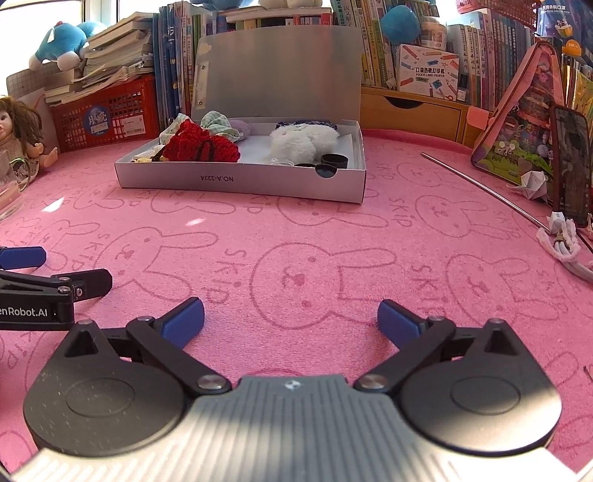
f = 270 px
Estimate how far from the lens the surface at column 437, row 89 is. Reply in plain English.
Its depth is about 16.3 in.

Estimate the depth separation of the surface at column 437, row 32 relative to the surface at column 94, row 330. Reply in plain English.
Close to 11.3 in.

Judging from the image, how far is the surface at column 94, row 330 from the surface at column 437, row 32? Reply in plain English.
My estimate is 23.7 in.

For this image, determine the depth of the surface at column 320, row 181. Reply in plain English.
I'd say 10.1 in.

